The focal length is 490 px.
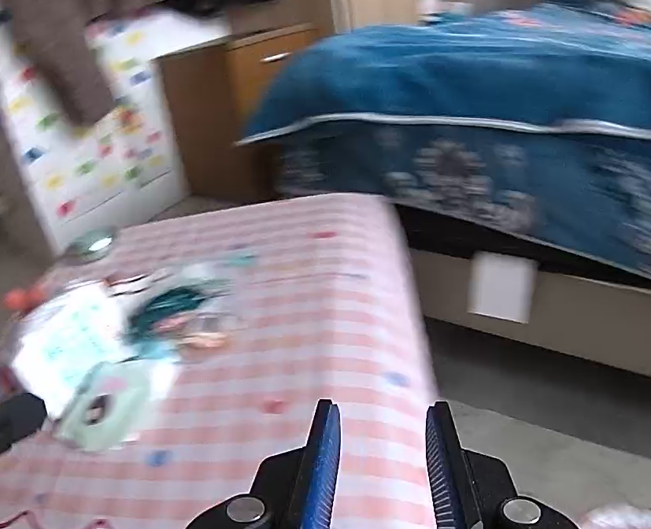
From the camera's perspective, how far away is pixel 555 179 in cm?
51.7

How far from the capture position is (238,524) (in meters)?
0.073

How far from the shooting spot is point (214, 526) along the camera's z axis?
0.072 metres

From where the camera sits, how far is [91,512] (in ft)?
0.825

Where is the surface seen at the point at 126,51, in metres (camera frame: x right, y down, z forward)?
(-0.745, -0.783, 1.558)

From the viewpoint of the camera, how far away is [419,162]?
0.633 m

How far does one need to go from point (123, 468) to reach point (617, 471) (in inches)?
27.32

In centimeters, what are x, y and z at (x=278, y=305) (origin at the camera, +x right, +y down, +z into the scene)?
(-4.1, 3.5, 41.5)

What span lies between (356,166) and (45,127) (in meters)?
1.257

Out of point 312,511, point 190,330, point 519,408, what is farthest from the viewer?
point 519,408

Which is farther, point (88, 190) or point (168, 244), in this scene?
point (88, 190)

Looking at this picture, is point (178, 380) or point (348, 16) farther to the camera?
point (348, 16)

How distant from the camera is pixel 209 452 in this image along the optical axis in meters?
0.286

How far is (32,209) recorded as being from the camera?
4.919 ft

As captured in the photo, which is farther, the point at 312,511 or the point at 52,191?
the point at 52,191

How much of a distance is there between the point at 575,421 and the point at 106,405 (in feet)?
2.339

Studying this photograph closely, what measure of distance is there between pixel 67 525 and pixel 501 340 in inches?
33.25

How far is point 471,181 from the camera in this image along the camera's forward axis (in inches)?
23.47

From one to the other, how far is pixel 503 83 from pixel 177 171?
158.5 cm

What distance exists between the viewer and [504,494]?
3.09 inches

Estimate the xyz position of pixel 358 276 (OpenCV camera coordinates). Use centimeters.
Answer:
(3.2, 1.2, 46.8)

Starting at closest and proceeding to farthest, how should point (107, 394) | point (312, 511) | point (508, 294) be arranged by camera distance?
point (312, 511), point (107, 394), point (508, 294)

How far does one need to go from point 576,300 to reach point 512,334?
0.128 metres
